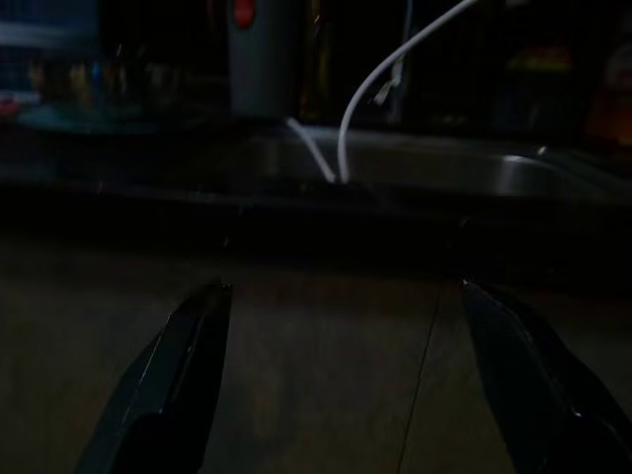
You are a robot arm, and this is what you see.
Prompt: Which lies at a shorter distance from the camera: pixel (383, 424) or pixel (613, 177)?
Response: pixel (383, 424)

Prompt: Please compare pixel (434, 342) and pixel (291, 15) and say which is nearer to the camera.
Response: pixel (434, 342)

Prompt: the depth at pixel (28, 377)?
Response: 0.418 meters

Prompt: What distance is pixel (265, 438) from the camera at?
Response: 0.424 meters

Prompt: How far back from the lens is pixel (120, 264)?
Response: 0.344 meters

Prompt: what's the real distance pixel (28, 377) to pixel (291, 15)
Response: 0.608 meters

